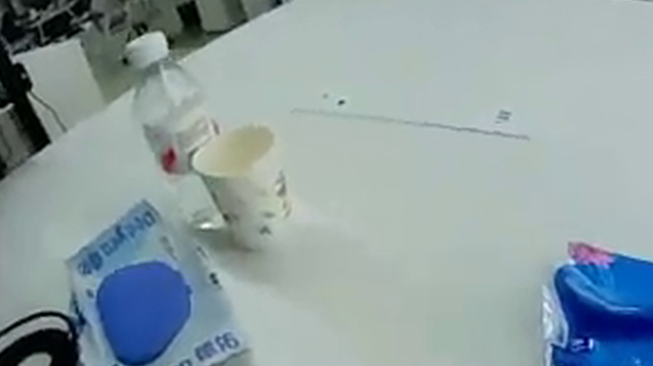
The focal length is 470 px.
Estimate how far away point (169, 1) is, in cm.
468.0
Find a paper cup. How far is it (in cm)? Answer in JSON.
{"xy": [236, 162], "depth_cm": 36.3}
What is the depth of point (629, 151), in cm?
34.4
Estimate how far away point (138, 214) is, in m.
0.42
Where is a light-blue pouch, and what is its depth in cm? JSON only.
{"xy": [209, 340], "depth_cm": 29.3}
